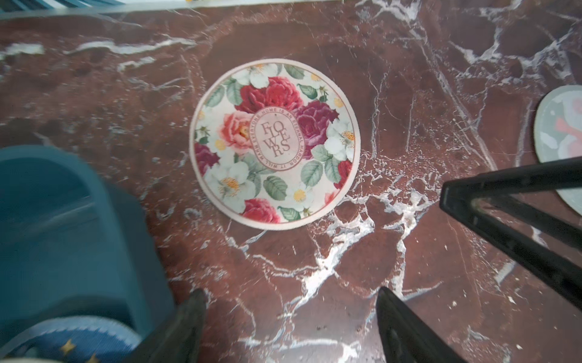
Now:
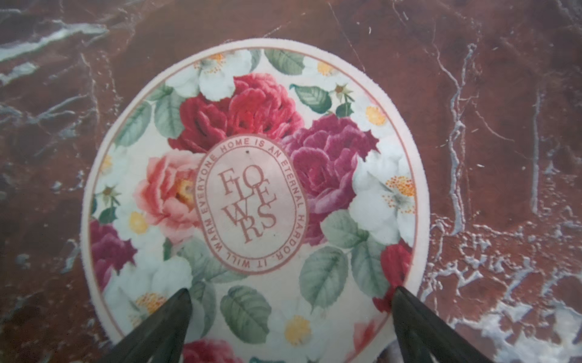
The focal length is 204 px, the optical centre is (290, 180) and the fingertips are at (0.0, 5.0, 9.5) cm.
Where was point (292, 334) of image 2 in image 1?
[297, 197]
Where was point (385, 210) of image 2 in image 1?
[340, 145]
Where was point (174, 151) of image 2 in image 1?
[238, 111]
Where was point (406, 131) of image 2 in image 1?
[352, 111]
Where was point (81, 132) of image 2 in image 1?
[184, 97]
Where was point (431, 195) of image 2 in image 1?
[362, 141]
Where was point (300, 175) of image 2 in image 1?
[301, 127]
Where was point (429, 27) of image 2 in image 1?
[366, 62]
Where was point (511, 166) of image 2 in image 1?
[398, 131]
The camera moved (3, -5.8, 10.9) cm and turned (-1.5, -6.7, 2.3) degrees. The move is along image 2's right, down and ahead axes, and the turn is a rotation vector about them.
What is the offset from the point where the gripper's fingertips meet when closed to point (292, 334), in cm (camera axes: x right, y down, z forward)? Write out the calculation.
Match in image 1: (297, 197)
Lens distortion: small
Corrected for the turn = (297, 197) rotated by (1.5, 6.7, -2.3) degrees = (322, 191)
Disparity in y = 191 − 334 = -143 px
Pixels from centre = 191 − 180 = 11 px
Depth = (focal length × move down − pixels from centre × move ahead) ÷ disparity = (204 × (-5.8) − 11 × 10.9) ÷ (-143) = (-1183.2 − 119.9) ÷ (-143) = -1303.1 ÷ (-143) = 9.1 cm
Right of the camera ≈ 0.1 cm
Down from the camera ≈ 6.5 cm
Offset = (right, down, depth) − fingertips = (0.1, 6.5, 9.1) − (0.0, 5.0, 9.5) = (0.1, 1.5, -0.4) cm
Would the fingertips close on that exact spot? maybe
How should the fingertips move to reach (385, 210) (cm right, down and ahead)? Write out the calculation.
Match in image 1: (340, 145)
Lens distortion: small, but non-square pixels can throw off triangulation
Estimated depth ≈ 10.5 cm
Right of the camera = (x − centre x) × depth ÷ focal length = (385 − 290) × 10.5 ÷ 204 = 4.9 cm
Down from the camera = (y − centre y) × depth ÷ focal length = (210 − 180) × 10.5 ÷ 204 = 1.5 cm
Offset = (right, down, depth) − fingertips = (4.9, 1.5, 10.5) − (0.0, 5.0, 9.5) = (4.9, -3.5, 1.0) cm
Would the fingertips close on that exact spot? no
